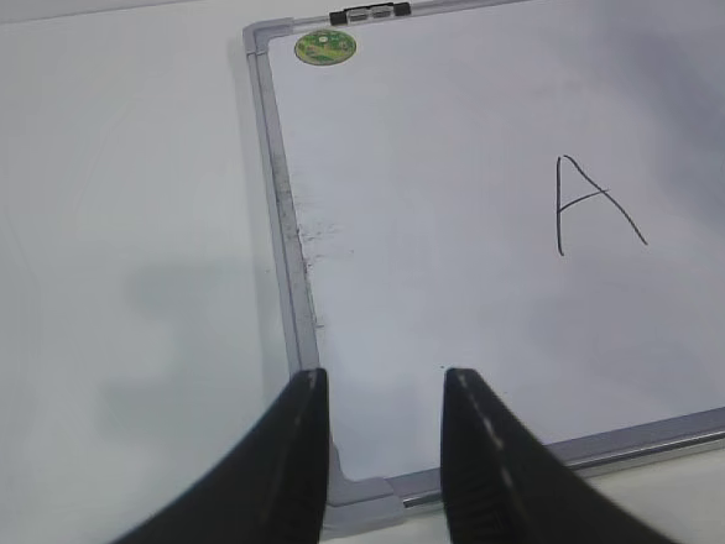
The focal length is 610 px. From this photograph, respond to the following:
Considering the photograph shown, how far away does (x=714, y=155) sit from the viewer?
43.7 cm

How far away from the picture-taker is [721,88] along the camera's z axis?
1.576 feet

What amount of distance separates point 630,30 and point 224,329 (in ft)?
1.430

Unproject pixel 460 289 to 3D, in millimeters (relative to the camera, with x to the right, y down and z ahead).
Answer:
(61, 11, 377)

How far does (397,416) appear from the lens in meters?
0.330

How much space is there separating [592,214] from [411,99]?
0.570ft

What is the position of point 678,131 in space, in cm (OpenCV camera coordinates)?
(23.7, -10.5, 45.3)

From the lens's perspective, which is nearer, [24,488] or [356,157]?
[24,488]

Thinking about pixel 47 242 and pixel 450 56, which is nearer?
pixel 47 242

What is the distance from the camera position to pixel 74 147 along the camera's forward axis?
485mm

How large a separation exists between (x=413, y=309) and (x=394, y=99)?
0.668 feet

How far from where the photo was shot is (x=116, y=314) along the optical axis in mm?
388

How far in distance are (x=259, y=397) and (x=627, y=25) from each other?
17.98 inches

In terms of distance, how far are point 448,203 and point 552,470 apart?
1.142 ft

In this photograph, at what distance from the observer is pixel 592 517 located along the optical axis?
0.071 metres

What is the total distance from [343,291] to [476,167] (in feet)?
0.471

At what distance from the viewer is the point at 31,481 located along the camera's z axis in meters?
0.327

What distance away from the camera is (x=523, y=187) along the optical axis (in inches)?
16.79

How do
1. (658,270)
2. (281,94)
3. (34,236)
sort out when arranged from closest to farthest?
(658,270) < (34,236) < (281,94)

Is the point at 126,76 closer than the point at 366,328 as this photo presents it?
No

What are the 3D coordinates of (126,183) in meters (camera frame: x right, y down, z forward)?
(-0.176, -0.066, 0.458)

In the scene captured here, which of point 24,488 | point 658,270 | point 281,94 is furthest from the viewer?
point 281,94

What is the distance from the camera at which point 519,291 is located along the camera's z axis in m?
0.375
